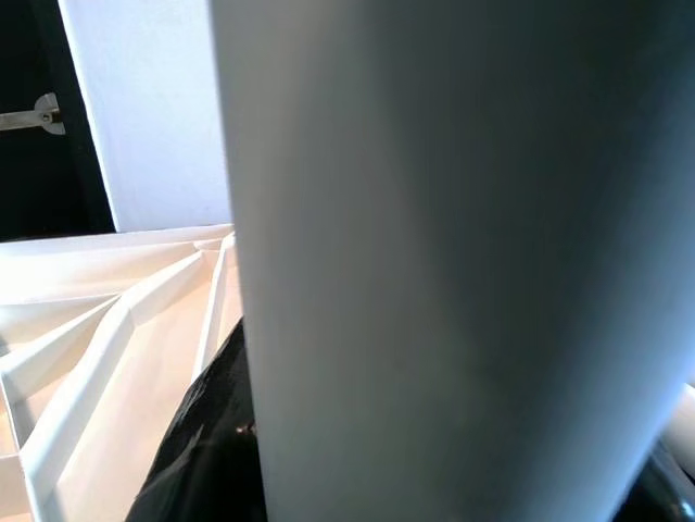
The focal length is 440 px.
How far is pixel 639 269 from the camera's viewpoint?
0.05 m

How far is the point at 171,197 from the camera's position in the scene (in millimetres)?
660

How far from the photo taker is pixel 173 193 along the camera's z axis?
25.93 inches

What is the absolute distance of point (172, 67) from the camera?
2.001 ft

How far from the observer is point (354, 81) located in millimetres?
62

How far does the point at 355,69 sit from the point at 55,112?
0.81 meters

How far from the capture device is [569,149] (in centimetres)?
5.2

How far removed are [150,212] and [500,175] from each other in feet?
2.26

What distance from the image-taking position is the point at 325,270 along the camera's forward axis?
0.06m

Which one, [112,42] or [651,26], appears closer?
[651,26]

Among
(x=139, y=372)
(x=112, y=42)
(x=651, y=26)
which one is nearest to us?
(x=651, y=26)

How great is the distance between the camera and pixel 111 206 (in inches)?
25.63

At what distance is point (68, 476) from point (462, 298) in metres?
0.24

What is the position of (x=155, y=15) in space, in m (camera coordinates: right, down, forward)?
(-0.256, -0.318, 0.584)

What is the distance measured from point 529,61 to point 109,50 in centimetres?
69.0

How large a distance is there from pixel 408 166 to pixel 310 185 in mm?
16

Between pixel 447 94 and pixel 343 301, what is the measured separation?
0.03 meters

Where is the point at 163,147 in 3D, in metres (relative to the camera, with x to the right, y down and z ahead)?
(-0.269, -0.157, 0.640)

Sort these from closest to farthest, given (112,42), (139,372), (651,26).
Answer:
(651,26)
(139,372)
(112,42)

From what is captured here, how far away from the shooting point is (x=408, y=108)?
58 millimetres

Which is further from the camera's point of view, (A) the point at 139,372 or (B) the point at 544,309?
(A) the point at 139,372

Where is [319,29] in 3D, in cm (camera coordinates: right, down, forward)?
(-0.5, -4.2, 8.1)

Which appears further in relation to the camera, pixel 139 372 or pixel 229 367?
pixel 139 372
